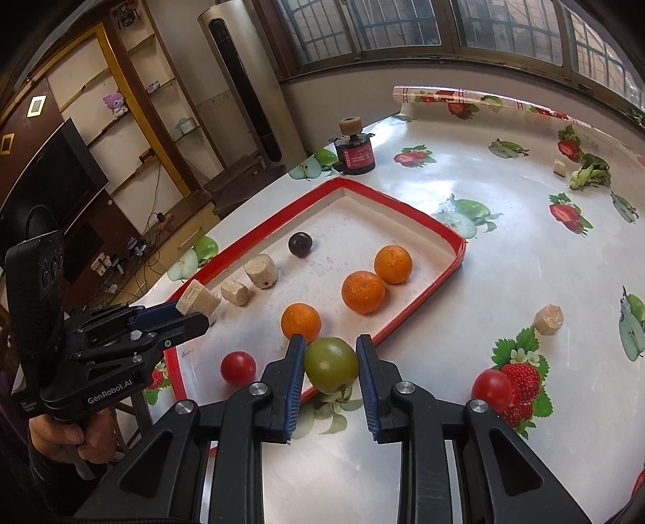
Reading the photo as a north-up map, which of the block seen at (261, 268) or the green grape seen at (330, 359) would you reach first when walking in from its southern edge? the green grape
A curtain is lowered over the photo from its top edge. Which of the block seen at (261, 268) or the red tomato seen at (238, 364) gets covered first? the block
